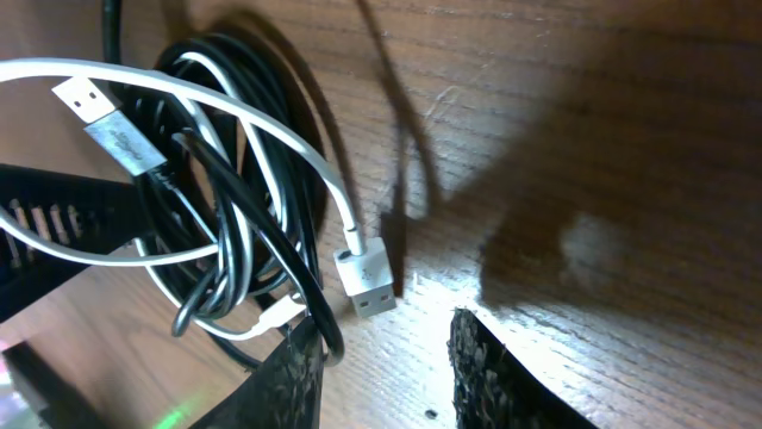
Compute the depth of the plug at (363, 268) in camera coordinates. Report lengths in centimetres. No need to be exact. It's 11cm away.
